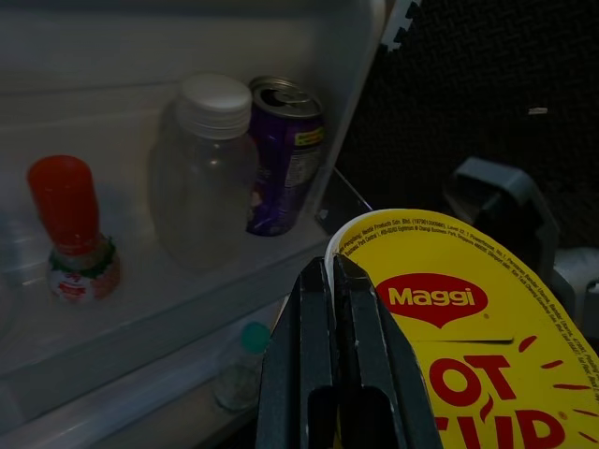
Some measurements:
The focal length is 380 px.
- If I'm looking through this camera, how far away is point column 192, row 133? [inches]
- Around 9.5 in.
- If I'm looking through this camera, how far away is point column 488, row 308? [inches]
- Around 5.6 in.
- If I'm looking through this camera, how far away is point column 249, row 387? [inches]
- Around 19.9 in.
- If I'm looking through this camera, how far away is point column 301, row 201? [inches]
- Around 13.0 in.
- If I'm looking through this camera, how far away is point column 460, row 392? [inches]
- Around 4.7 in.
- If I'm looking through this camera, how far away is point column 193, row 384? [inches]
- Around 21.7 in.
